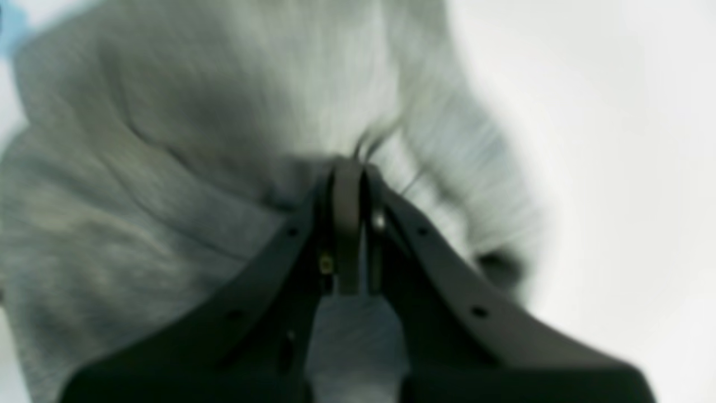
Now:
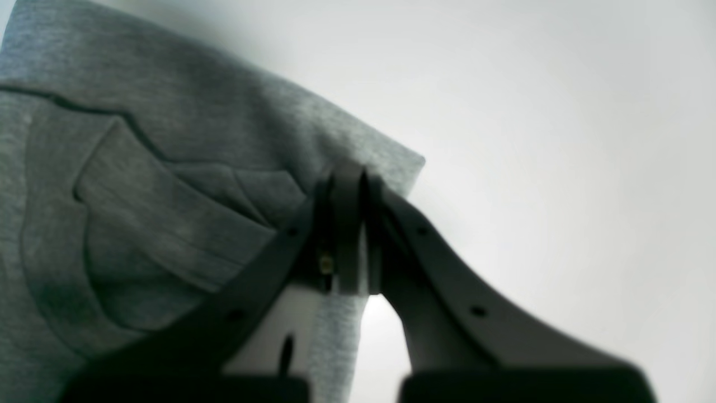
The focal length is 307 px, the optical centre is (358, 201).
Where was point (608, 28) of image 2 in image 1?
out of view
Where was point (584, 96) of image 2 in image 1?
out of view
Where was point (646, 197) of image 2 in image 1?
out of view
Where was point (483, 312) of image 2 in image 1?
on the gripper
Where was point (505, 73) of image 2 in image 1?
out of view
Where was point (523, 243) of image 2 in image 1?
out of view
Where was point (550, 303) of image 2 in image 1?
out of view
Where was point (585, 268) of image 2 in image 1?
out of view
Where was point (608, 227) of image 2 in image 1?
out of view
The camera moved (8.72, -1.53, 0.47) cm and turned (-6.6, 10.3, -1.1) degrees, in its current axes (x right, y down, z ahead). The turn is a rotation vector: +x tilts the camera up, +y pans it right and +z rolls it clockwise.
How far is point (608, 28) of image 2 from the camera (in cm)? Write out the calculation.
Match in image 1: out of view, so can't triangulate
Depth by eye ≈ 21.1 cm
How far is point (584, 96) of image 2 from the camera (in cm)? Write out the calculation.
Match in image 1: out of view, so can't triangulate
Depth by eye ≈ 20.8 cm
